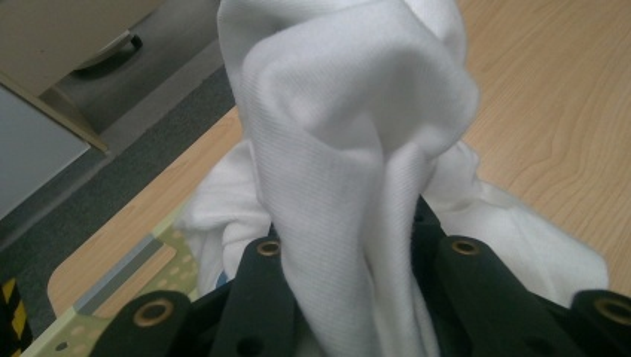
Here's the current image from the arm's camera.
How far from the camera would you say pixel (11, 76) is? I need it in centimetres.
Roughly 106.2 centimetres.
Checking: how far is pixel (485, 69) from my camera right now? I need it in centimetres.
About 37.4 centimetres.
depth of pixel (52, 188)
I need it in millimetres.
I'd estimate 1292 millimetres.
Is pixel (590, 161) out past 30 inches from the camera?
no
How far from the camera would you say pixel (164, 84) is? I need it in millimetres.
Around 1514 millimetres.
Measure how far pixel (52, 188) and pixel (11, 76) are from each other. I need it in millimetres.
approx 444 millimetres
